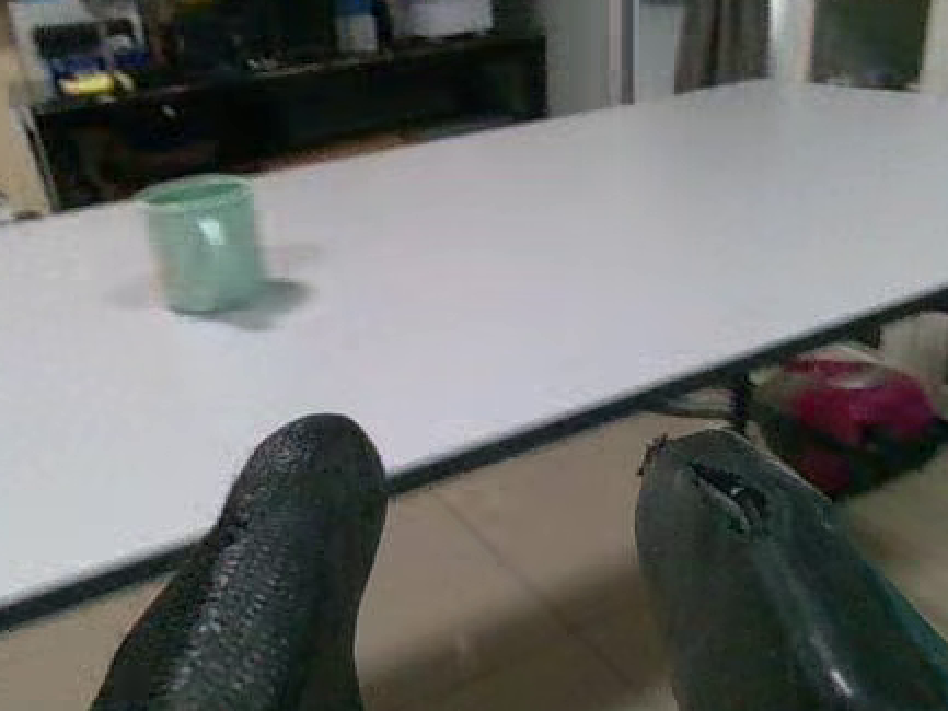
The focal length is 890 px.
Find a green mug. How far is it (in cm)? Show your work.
Position in the image: (202, 232)
Opposite edges: (154, 255), (254, 233)
Span in the image = √((254 − 154)² + (255 − 233)²) = 102 px
Physical span ≈ 7.3 cm
Distance = focal length × physical span / span in the image = 890 × 7.3 / 102 = 63.7 cm
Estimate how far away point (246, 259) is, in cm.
60.5
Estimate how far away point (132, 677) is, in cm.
6.0
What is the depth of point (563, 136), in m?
1.03
